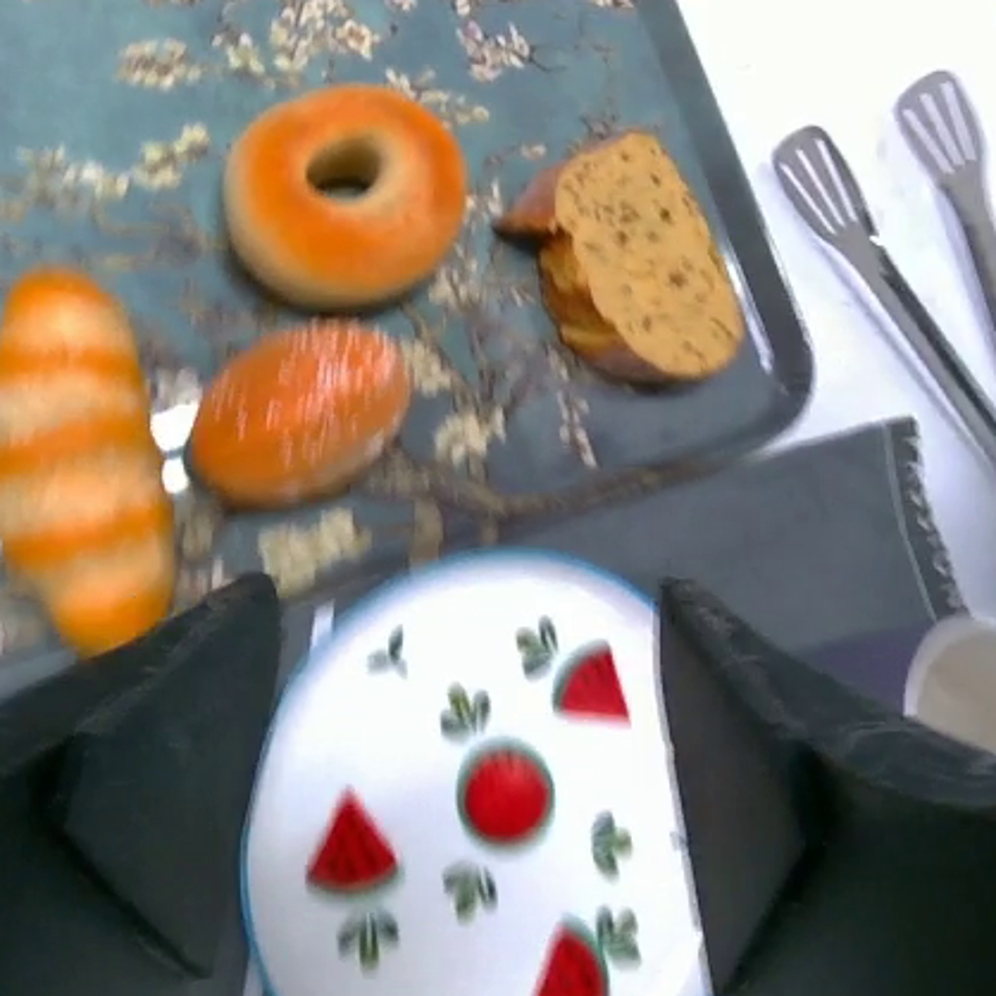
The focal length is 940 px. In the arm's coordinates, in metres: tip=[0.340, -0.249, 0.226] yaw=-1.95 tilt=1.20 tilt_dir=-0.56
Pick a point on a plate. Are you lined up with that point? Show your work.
Plate: at (411, 735)
Going straight down, the gripper lands at: (242, 680)
Offset right in the image ≈ 0.063 m
Offset up in the image ≈ -0.018 m
Image right, in the arm's axes = (cos(yaw), sin(yaw)) = (cos(-1.95), sin(-1.95)) = (-0.370, -0.929)
Image up, in the arm's axes = (-sin(yaw), cos(yaw)) = (0.929, -0.370)
Move = offset right × image right + offset up × image up = 0.063 × (-0.370, -0.929) + (-0.018) × (0.929, -0.370) = (-0.040, -0.052) m
Goal = tip + move = (0.340, -0.249) + (-0.040, -0.052) = (0.300, -0.301) m
Distance to move = √((-0.040)² + (-0.052)²) = 0.066 m
Lined up (within 0.02 m)? 0.066 ≥ 0.02, so no
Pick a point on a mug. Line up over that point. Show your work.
Mug: at (987, 687)
Going straight down, the gripper lands at: (242, 680)
Offset right in the image ≈ 0.270 m
Offset up in the image ≈ 0.000 m
Image right, in the arm's axes = (cos(yaw), sin(yaw)) = (cos(-1.95), sin(-1.95)) = (-0.370, -0.929)
Image up, in the arm's axes = (-sin(yaw), cos(yaw)) = (0.929, -0.370)
Move = offset right × image right + offset up × image up = 0.270 × (-0.370, -0.929) + 0.000 × (0.929, -0.370) = (-0.100, -0.251) m
Goal = tip + move = (0.340, -0.249) + (-0.100, -0.251) = (0.240, -0.500) m
Distance to move = √((-0.100)² + (-0.251)²) = 0.270 m
Lined up before the move (within 0.02 m)? 0.270 ≥ 0.02, so no
